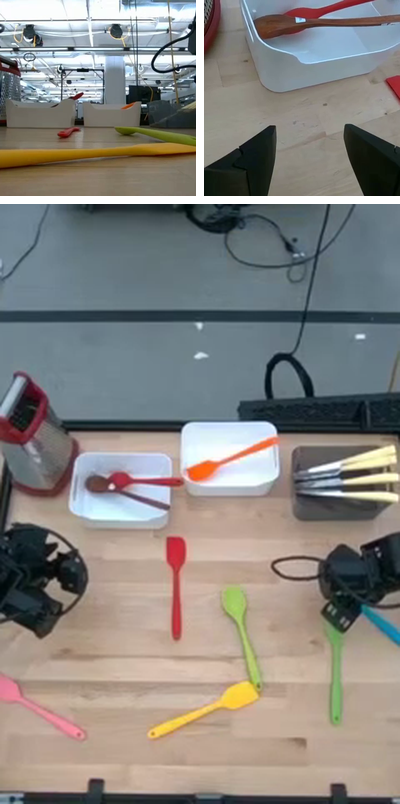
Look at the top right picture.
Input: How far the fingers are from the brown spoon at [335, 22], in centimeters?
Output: 16.7 cm
